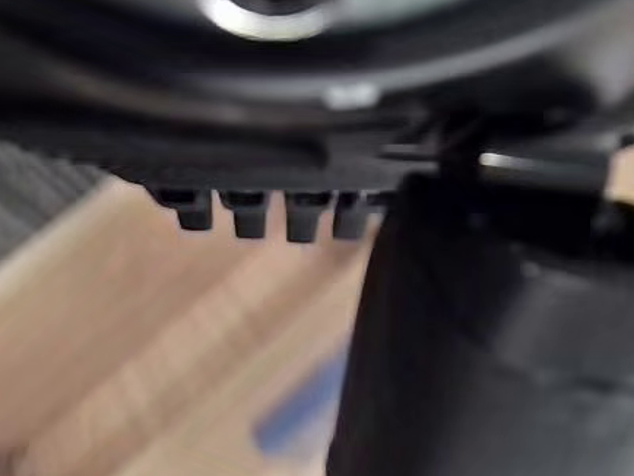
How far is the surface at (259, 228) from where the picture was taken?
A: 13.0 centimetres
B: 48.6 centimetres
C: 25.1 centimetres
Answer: A
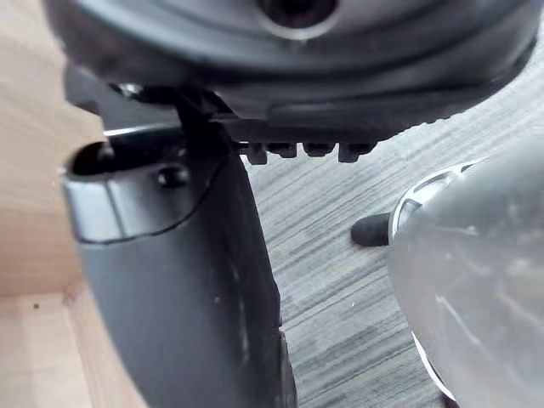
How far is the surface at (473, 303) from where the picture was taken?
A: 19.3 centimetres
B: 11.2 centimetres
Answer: B
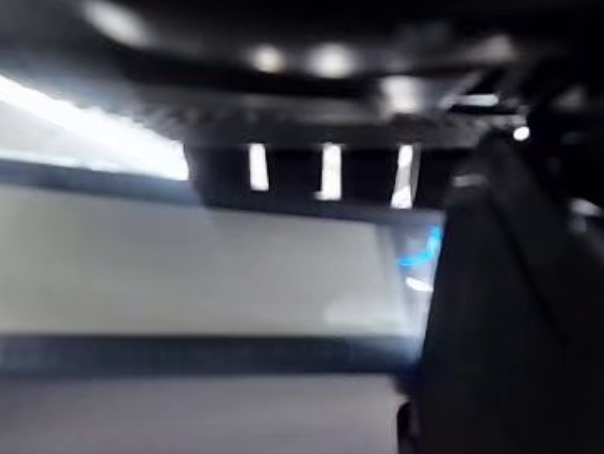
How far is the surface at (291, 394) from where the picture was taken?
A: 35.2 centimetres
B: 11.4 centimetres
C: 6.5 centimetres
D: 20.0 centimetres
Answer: C
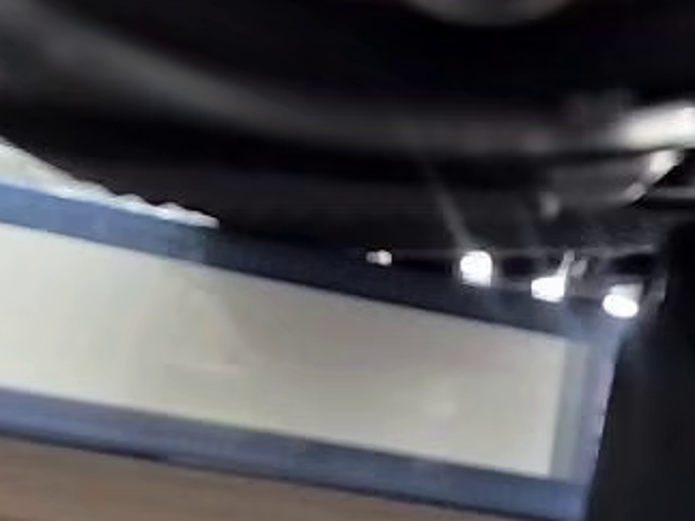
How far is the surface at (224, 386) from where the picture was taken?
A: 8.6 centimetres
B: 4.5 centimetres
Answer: A
